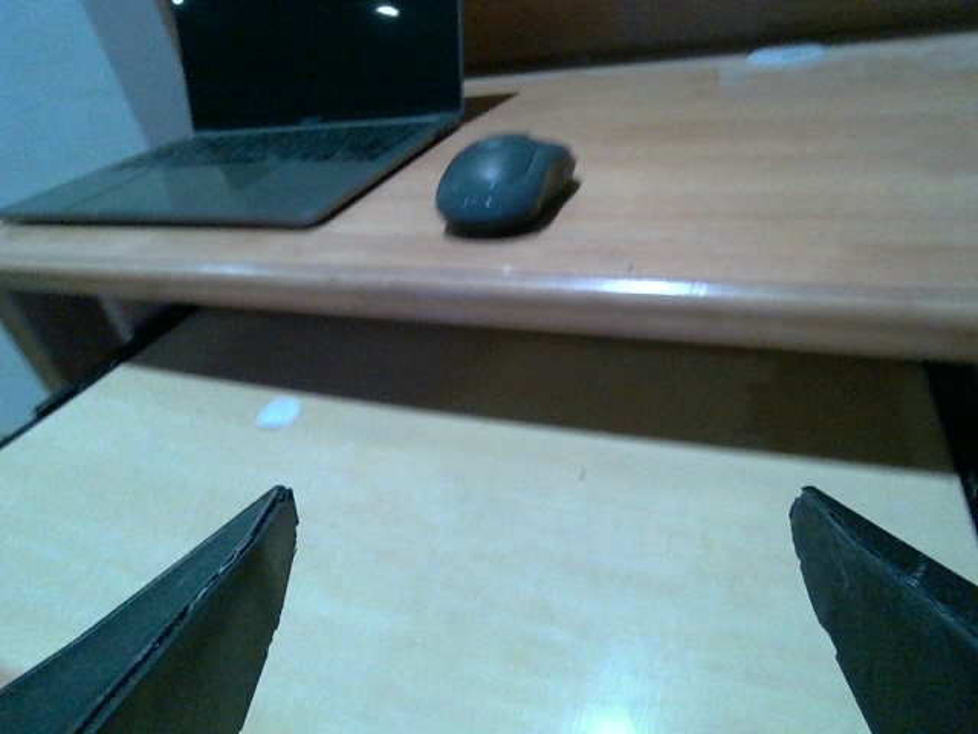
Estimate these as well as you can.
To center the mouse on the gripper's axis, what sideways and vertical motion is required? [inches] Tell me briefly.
I'd say 0.0 in left and 0.1 in up.

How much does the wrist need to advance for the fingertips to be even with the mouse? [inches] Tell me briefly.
Looks like 9.2 in.

